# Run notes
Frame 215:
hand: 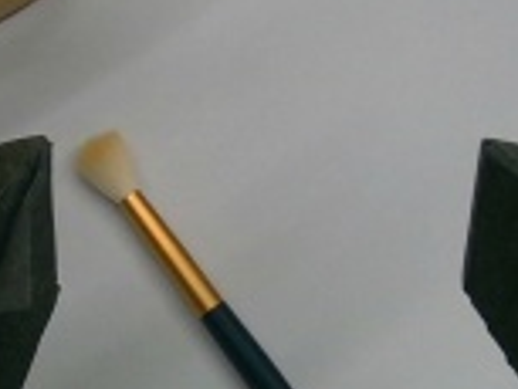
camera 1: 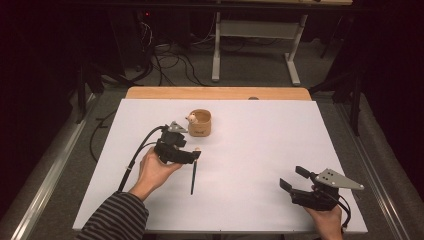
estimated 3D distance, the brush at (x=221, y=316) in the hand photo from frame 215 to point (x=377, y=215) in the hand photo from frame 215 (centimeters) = 5
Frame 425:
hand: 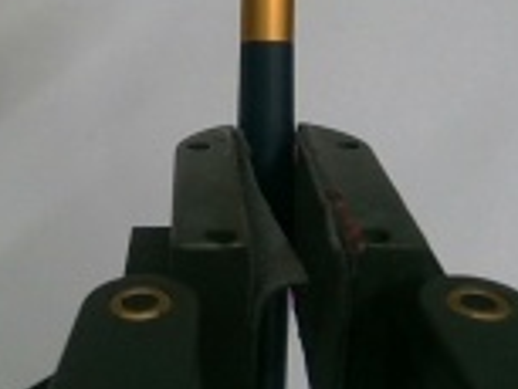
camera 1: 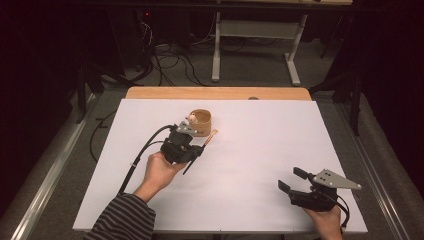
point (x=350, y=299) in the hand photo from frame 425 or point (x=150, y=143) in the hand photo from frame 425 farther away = point (x=150, y=143) in the hand photo from frame 425
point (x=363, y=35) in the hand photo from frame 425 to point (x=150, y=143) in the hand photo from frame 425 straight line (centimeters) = 8
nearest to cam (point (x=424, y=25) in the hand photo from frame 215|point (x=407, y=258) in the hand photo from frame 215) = point (x=407, y=258) in the hand photo from frame 215
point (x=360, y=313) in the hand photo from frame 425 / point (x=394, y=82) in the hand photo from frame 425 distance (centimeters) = 16
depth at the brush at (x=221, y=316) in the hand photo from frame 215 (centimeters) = 18
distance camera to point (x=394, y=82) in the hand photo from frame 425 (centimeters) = 23
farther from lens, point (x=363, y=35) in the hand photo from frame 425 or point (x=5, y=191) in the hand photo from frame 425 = point (x=363, y=35) in the hand photo from frame 425
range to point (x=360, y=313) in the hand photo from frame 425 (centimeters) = 8
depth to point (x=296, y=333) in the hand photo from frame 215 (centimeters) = 18
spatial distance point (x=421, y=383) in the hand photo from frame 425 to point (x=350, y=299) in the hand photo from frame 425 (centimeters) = 1
